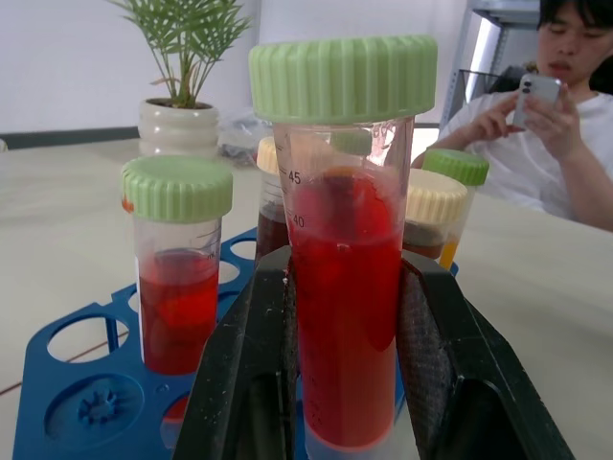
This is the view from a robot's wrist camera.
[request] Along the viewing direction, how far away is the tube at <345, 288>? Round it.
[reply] about 8 cm
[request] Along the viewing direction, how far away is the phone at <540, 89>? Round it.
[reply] about 70 cm
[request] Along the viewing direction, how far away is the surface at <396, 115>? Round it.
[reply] about 7 cm
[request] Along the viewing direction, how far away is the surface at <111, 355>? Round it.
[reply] about 14 cm
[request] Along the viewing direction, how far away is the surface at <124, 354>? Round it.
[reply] about 14 cm
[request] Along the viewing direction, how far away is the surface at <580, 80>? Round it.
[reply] about 81 cm
